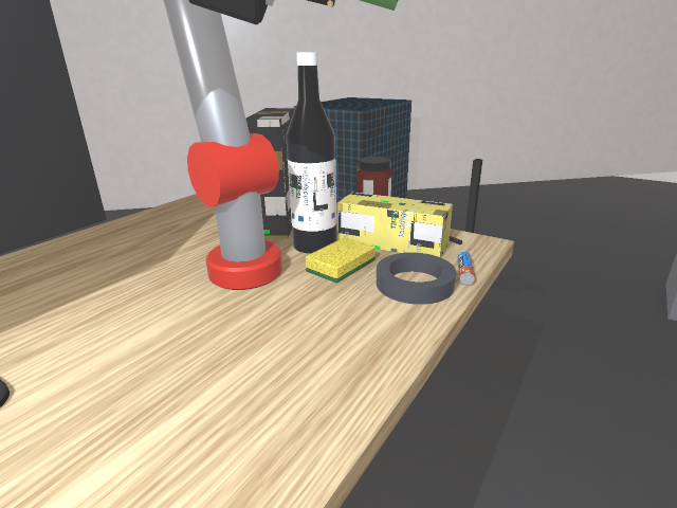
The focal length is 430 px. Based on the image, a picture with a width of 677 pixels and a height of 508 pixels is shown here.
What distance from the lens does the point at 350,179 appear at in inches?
99.39

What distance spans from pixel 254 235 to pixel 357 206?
0.622 feet

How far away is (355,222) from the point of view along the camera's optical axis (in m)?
0.719

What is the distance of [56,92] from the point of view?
45.7cm

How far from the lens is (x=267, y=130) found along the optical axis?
0.689 m

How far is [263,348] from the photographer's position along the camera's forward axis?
1.583 feet

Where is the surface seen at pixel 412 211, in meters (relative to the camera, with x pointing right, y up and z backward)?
(0.115, 0.067, -0.674)

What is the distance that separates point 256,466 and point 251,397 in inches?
3.09

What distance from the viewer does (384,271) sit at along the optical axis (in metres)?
0.596

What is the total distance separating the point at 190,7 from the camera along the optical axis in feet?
1.657

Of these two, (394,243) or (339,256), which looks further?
(394,243)

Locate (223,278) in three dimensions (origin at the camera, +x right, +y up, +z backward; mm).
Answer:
(-159, -34, -596)

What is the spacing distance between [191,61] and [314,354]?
14.88 inches

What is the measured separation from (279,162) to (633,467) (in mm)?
1408

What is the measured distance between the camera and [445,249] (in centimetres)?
71.7

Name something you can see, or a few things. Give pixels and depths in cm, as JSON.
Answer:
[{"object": "sponge", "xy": [340, 259], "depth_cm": 62.8}, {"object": "box", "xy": [395, 223], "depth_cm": 68.9}, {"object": "bottle", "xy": [311, 164], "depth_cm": 64.7}]

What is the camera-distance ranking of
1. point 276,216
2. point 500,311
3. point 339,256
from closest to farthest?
point 339,256 → point 276,216 → point 500,311

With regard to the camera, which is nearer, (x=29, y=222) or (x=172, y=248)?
(x=29, y=222)
